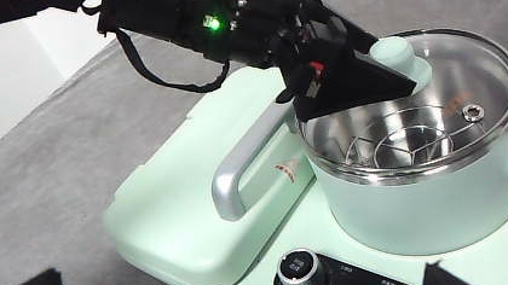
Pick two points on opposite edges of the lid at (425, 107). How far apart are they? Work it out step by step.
True size ≈ 14.9 cm
Edge pixels: (346, 179), (495, 45)
Size in the image = √((495 - 346)² + (179 - 45)²) = 200 px
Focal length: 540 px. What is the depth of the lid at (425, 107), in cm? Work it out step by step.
Depth = focal length · true size / size in the image = 540 · 14.9 / 200 = 40.2 cm
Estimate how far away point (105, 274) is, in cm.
59.5
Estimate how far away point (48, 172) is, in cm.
79.6
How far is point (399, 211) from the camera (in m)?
0.373
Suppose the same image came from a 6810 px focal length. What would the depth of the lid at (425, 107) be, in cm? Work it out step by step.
Depth = focal length · true size / size in the image = 6810 · 14.9 / 200 = 507.3 cm
